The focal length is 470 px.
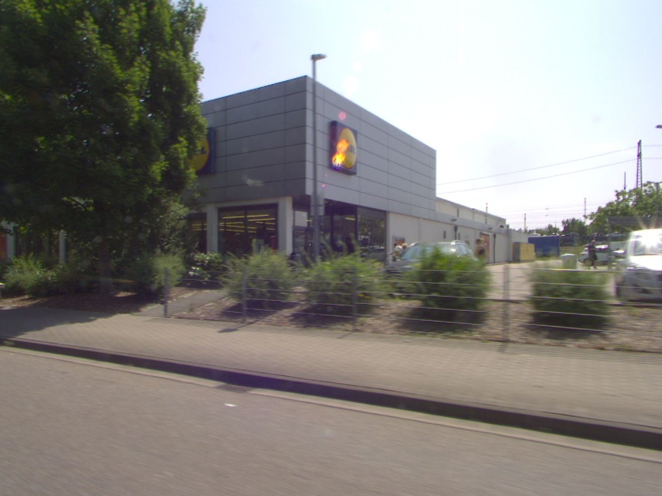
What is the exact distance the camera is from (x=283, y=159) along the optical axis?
1905cm

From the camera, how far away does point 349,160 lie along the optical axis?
68.3 feet

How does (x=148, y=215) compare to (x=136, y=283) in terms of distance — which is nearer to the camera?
(x=136, y=283)

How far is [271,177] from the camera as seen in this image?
19334mm

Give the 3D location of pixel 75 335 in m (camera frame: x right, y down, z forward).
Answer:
(-4.85, 1.60, 8.52)

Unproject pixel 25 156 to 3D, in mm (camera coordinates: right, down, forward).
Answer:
(-7751, -2258, 11423)

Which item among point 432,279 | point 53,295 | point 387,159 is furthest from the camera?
point 387,159

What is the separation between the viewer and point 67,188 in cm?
1174

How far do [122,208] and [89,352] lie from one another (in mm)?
8036

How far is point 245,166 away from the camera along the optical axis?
20114 millimetres

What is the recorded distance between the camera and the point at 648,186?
4203cm

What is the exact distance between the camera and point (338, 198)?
20530 millimetres

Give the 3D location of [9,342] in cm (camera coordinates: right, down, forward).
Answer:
(-590, 167, 818)

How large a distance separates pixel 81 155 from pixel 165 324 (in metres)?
4.88

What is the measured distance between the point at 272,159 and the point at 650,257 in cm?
1347

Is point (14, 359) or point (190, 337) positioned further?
point (190, 337)

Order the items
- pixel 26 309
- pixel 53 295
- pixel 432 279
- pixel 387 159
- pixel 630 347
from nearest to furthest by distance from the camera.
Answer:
pixel 630 347
pixel 432 279
pixel 26 309
pixel 53 295
pixel 387 159

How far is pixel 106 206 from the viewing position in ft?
46.2

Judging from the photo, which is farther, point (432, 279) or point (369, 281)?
point (369, 281)

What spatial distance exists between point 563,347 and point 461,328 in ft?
5.19

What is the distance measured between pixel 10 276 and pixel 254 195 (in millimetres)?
9552

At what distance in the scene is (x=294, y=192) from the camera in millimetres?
18764

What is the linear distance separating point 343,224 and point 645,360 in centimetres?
2125
